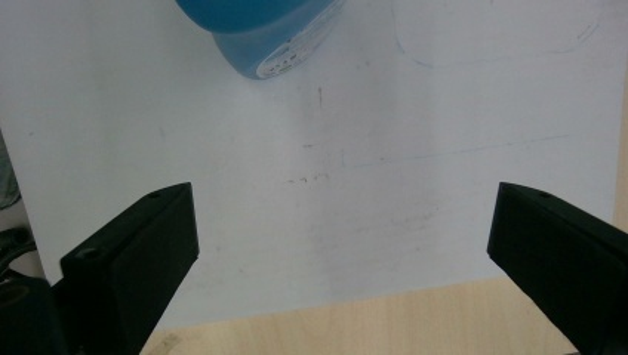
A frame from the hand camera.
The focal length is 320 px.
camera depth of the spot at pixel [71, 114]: 23.7 cm
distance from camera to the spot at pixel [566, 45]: 26.3 cm
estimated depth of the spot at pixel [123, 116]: 24.0 cm
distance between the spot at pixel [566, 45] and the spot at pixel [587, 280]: 27.9 cm
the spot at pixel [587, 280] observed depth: 6.7 cm
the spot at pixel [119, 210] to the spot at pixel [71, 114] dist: 7.9 cm
